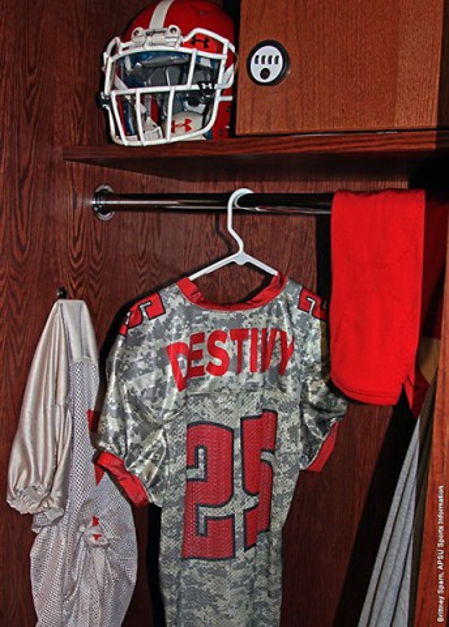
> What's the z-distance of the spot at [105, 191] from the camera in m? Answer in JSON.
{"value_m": 2.36}
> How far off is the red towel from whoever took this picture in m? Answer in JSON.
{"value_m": 1.93}
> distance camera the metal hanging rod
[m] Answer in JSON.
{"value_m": 2.14}
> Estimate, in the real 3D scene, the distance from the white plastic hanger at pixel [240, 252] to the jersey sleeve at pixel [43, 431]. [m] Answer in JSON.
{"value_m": 0.51}
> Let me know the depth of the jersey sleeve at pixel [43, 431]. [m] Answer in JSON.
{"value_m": 2.17}
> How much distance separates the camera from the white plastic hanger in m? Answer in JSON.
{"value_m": 2.16}
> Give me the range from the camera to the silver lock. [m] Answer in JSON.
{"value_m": 1.98}
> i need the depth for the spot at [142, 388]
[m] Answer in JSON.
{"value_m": 2.12}
